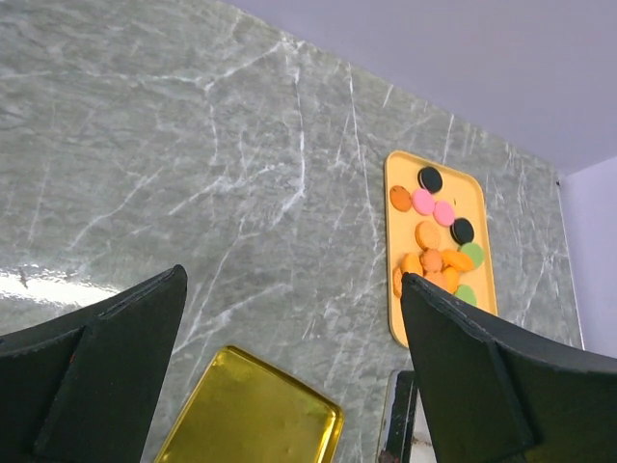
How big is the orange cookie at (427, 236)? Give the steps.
Real span ≈ 4.3 cm
Edge pixels: (426, 221), (428, 248)
Span in pixels = √((428 − 426)² + (248 − 221)²) = 27 px
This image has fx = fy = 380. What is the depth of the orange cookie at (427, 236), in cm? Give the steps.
Distance = focal length × real span / span in pixels = 380 × 4.3 / 27 = 60.5 cm
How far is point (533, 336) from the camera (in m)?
0.086
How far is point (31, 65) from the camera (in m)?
0.397
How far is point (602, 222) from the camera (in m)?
0.808
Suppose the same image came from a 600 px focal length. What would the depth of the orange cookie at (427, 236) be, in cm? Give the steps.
Distance = focal length × real span / span in pixels = 600 × 4.3 / 27 = 95.6 cm
